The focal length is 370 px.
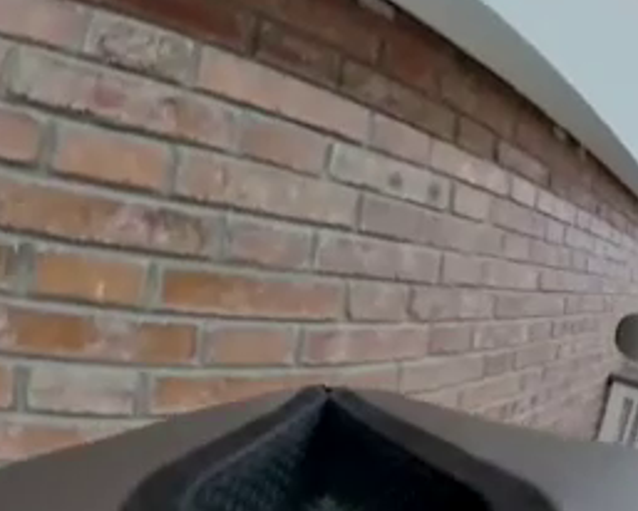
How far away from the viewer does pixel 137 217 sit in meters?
0.355

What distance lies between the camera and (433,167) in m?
0.569

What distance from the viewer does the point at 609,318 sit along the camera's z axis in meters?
1.169

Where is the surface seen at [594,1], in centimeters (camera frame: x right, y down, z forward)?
(62.7, -55.5, 61.1)

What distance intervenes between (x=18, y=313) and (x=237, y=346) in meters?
0.231

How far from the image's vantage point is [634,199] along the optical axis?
1240mm

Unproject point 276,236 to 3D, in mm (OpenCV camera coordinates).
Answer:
(-50, -21, 439)

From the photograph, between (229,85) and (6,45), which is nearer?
(6,45)

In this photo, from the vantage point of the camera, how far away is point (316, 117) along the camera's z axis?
448 millimetres

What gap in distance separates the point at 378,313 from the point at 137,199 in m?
0.354

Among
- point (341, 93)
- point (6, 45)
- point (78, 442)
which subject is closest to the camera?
point (6, 45)

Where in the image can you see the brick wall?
(31, 214)

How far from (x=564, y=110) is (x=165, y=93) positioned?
72.4cm

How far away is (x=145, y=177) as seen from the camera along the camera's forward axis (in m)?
0.353

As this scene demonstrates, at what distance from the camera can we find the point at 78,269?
1.084 ft

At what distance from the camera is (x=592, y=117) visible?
2.079 ft

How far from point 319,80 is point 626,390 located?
5.264 feet

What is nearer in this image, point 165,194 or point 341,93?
point 165,194
